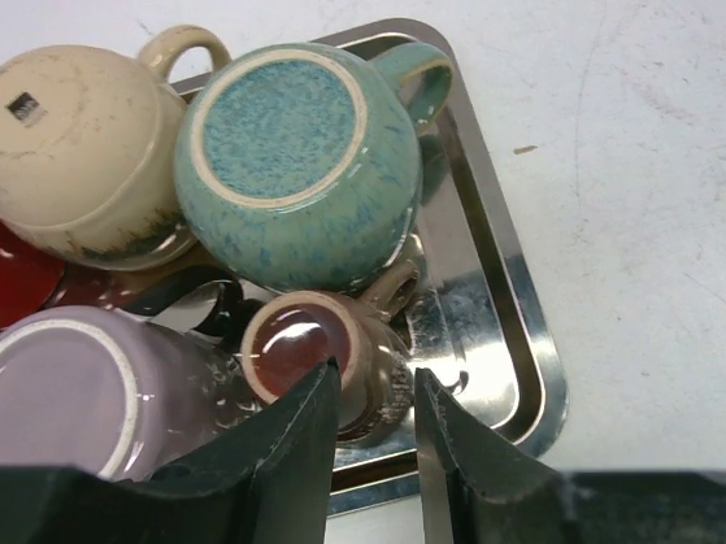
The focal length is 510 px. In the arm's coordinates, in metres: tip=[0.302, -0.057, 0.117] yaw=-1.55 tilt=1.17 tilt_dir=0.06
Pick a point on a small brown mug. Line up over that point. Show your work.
Small brown mug: at (305, 327)
Where the gripper would land: (390, 395)
Gap right in the image ≈ -0.027 m
Gap up in the image ≈ 0.020 m
Image right, in the arm's axes = (cos(yaw), sin(yaw)) = (cos(-1.55), sin(-1.55)) = (0.021, -1.000)
Image up, in the arm's axes = (-sin(yaw), cos(yaw)) = (1.000, 0.021)
Move = gap right × image right + gap up × image up = -0.027 × (0.021, -1.000) + 0.020 × (1.000, 0.021) = (0.019, 0.027) m
Target = tip + move = (0.302, -0.057) + (0.019, 0.027) = (0.321, -0.030) m
Distance to move = √(0.019² + 0.027²) = 0.033 m
Lined up before moving (within 0.02 m)? 0.033 ≥ 0.02, so no
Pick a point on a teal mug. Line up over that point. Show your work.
Teal mug: at (299, 168)
Where the gripper would land: (390, 395)
Gap right in the image ≈ -0.033 m
Gap up in the image ≈ 0.083 m
Image right, in the arm's axes = (cos(yaw), sin(yaw)) = (cos(-1.55), sin(-1.55)) = (0.021, -1.000)
Image up, in the arm's axes = (-sin(yaw), cos(yaw)) = (1.000, 0.021)
Move = gap right × image right + gap up × image up = -0.033 × (0.021, -1.000) + 0.083 × (1.000, 0.021) = (0.082, 0.035) m
Target = tip + move = (0.302, -0.057) + (0.082, 0.035) = (0.384, -0.022) m
Distance to move = √(0.082² + 0.035²) = 0.089 m
Lined up before moving (within 0.02 m)? 0.089 ≥ 0.02, so no
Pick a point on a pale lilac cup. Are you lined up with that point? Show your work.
Pale lilac cup: at (103, 392)
Where the gripper would land: (390, 395)
Gap right in the image ≈ -0.098 m
Gap up in the image ≈ -0.002 m
Image right, in the arm's axes = (cos(yaw), sin(yaw)) = (cos(-1.55), sin(-1.55)) = (0.021, -1.000)
Image up, in the arm's axes = (-sin(yaw), cos(yaw)) = (1.000, 0.021)
Move = gap right × image right + gap up × image up = -0.098 × (0.021, -1.000) + (-0.002) × (1.000, 0.021) = (-0.004, 0.098) m
Target = tip + move = (0.302, -0.057) + (-0.004, 0.098) = (0.298, 0.041) m
Distance to move = √((-0.004)² + 0.098²) = 0.098 m
Lined up (within 0.02 m)? 0.098 ≥ 0.02, so no
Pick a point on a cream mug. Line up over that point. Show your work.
Cream mug: at (79, 120)
Where the gripper would land: (390, 395)
Gap right in the image ≈ -0.124 m
Gap up in the image ≈ 0.107 m
Image right, in the arm's axes = (cos(yaw), sin(yaw)) = (cos(-1.55), sin(-1.55)) = (0.021, -1.000)
Image up, in the arm's axes = (-sin(yaw), cos(yaw)) = (1.000, 0.021)
Move = gap right × image right + gap up × image up = -0.124 × (0.021, -1.000) + 0.107 × (1.000, 0.021) = (0.104, 0.126) m
Target = tip + move = (0.302, -0.057) + (0.104, 0.126) = (0.406, 0.069) m
Distance to move = √(0.104² + 0.126²) = 0.163 m
Lined up before moving (within 0.02 m)? 0.163 ≥ 0.02, so no
